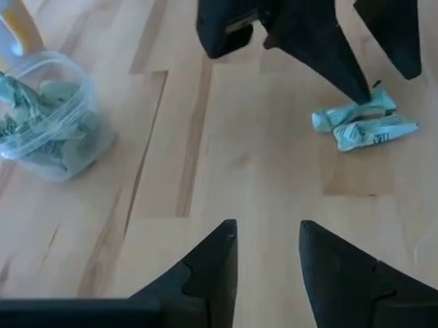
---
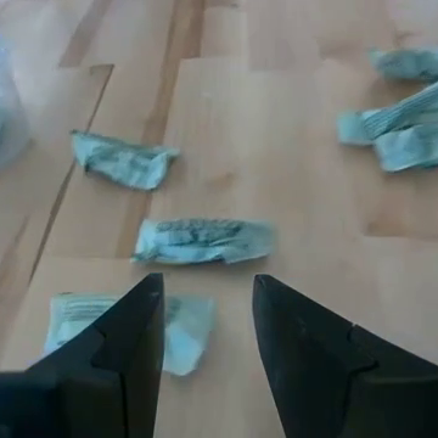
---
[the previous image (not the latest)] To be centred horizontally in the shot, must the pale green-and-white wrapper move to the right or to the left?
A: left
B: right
A
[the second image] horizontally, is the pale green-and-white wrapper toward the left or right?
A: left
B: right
A
